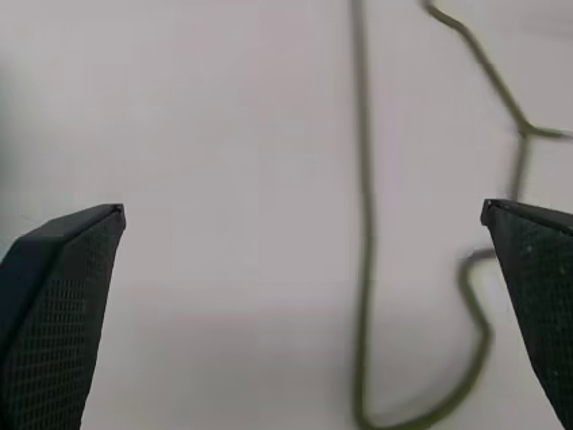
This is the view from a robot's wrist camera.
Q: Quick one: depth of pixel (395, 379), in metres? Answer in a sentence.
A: It's 0.205 m away.
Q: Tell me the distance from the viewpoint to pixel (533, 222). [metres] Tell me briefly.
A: About 0.091 m from the camera.
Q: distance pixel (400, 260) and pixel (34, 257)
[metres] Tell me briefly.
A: 0.181 m
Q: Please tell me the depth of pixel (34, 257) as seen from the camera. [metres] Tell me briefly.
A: 0.071 m or so.
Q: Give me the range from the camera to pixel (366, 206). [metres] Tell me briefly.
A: Roughly 0.241 m.
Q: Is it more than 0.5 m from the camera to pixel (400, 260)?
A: no
